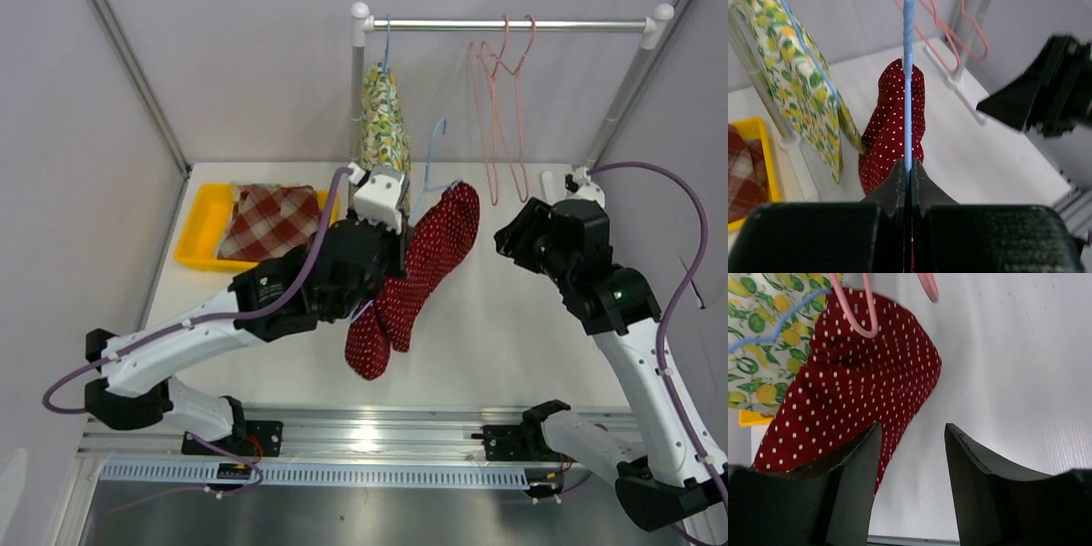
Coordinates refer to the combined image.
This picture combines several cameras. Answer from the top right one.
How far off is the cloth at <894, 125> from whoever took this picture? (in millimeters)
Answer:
Close to 277 mm.
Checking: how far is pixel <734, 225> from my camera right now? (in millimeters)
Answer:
It's about 411 mm away.
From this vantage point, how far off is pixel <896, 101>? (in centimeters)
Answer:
Around 31.5 cm.
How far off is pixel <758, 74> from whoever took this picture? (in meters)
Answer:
0.367 m, roughly.
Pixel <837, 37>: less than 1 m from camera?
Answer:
yes
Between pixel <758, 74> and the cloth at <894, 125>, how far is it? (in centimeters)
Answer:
Roughly 26.6 cm in a straight line.
